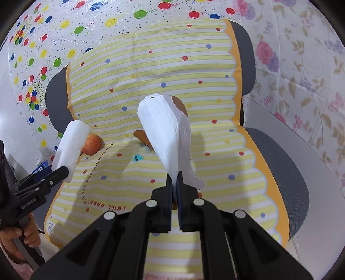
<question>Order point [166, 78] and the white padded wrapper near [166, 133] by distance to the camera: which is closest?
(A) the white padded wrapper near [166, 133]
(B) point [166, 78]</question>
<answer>(A) the white padded wrapper near [166, 133]</answer>
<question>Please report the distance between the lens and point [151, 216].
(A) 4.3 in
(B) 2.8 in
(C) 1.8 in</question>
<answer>(B) 2.8 in</answer>
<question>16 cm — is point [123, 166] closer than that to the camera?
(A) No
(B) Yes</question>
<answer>(A) No</answer>
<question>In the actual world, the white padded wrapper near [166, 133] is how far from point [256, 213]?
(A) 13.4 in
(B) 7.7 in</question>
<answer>(B) 7.7 in</answer>
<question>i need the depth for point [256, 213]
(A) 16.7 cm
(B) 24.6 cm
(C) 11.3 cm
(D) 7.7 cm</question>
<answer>(A) 16.7 cm</answer>
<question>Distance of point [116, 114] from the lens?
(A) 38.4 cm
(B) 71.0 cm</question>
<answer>(A) 38.4 cm</answer>
